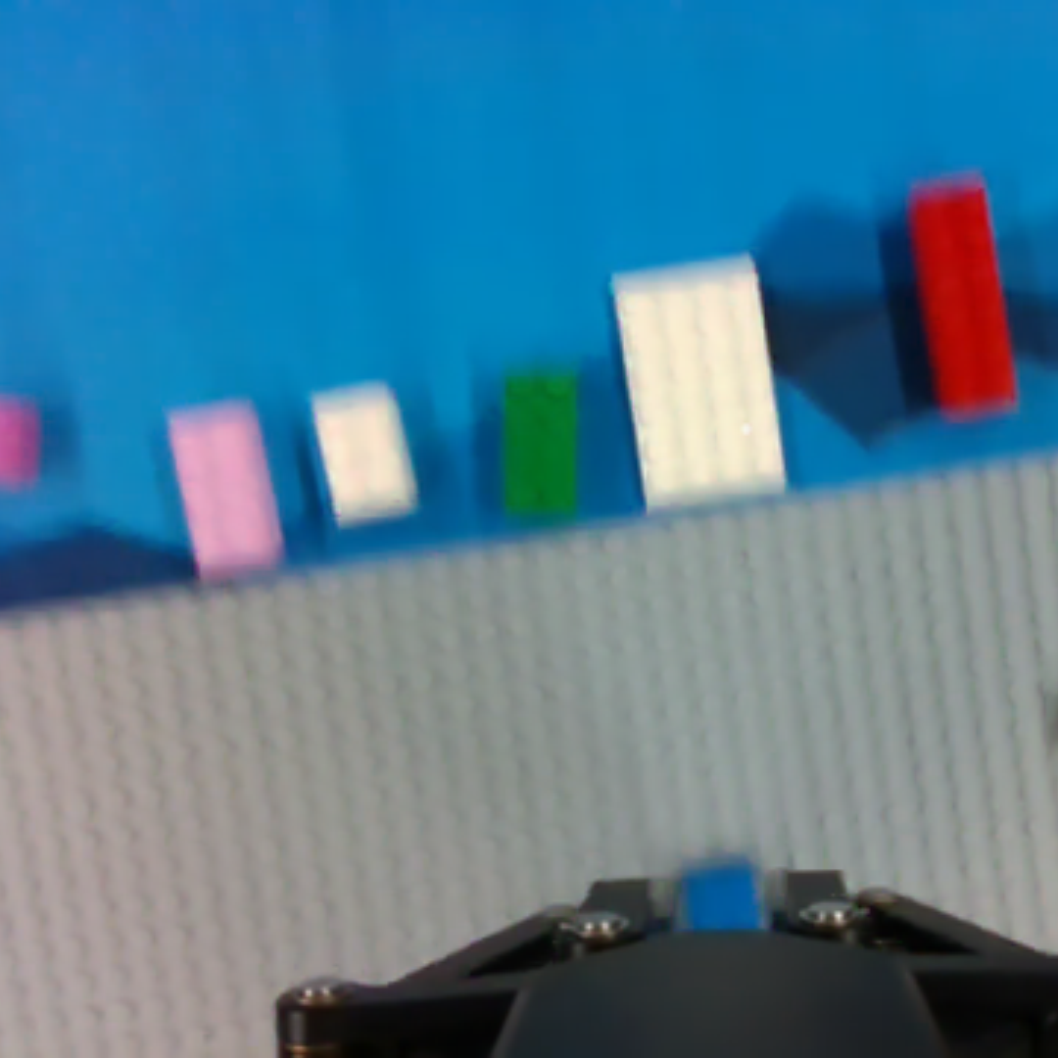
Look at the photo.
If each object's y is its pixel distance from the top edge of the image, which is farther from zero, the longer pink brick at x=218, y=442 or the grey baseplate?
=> The grey baseplate.
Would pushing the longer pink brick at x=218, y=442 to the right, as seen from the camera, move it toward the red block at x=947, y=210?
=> Yes.
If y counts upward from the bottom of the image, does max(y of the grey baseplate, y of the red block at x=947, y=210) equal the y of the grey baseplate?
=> No.
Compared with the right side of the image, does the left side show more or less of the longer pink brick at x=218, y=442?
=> More.
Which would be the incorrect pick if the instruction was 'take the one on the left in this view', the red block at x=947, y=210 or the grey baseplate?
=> The red block.
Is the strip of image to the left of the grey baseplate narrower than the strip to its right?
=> Yes.
